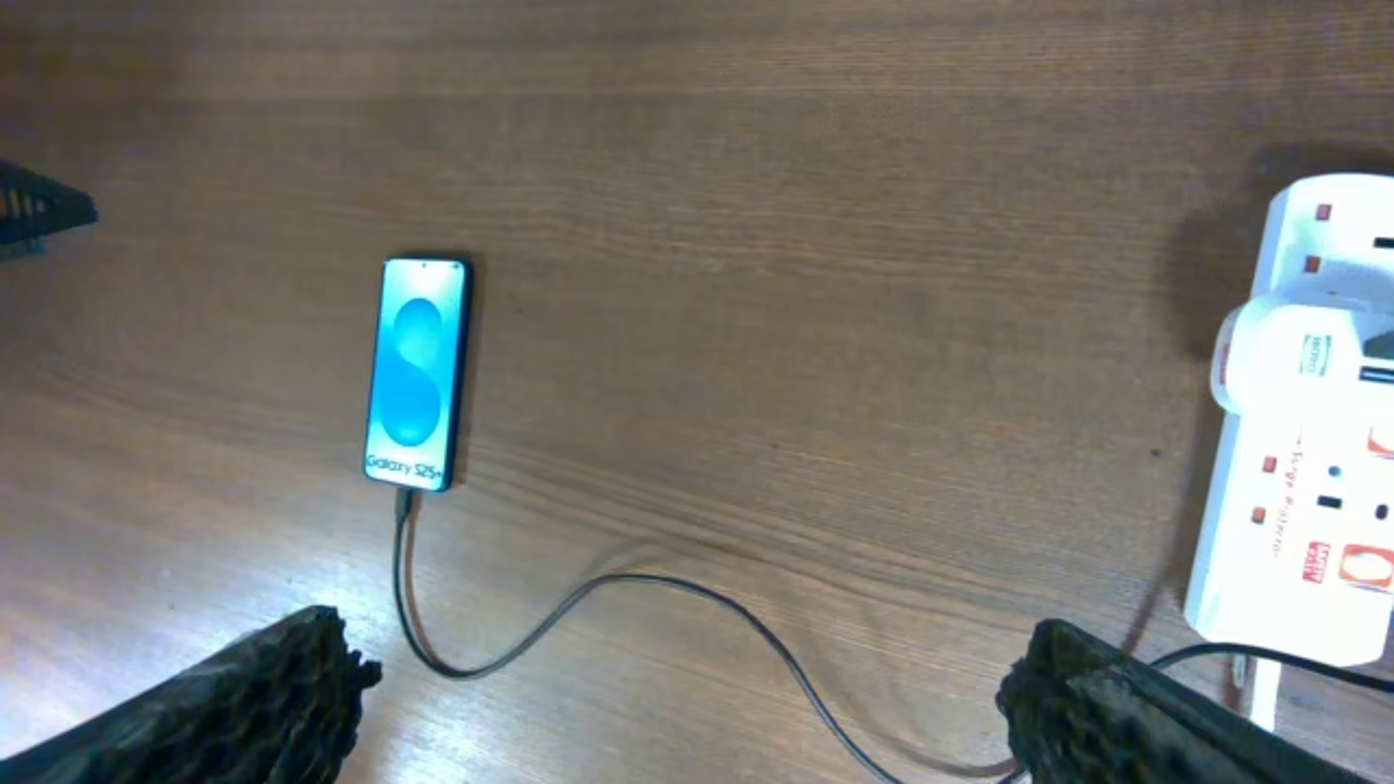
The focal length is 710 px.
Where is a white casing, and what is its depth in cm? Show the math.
Pixel: (1275, 597)
Edge pixels: (1284, 650), (1337, 174)
Apparent size = sqrt((1337 - 1284)**2 + (650 - 174)**2) = 479 px
True size ~ 20.4 cm
Distance = focal length * true size / apparent size = 710 * 20.4 / 479 = 30.2 cm
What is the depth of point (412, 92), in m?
0.51
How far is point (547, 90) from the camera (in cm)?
46.7
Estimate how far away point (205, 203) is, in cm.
58.3
